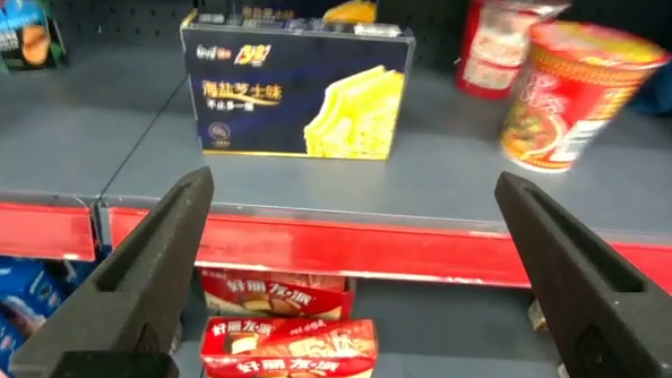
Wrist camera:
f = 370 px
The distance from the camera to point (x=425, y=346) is 64 cm.
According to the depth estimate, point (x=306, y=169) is 30 cm from the camera.
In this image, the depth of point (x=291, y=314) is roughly 61 cm.
